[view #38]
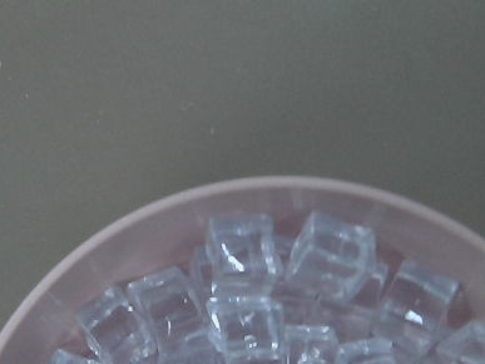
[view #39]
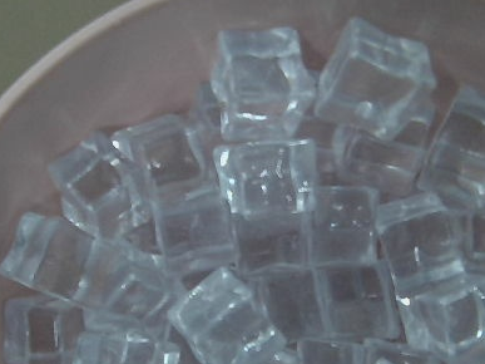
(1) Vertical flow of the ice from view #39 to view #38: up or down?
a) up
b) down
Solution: b
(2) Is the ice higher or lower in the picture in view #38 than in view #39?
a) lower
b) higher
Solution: a
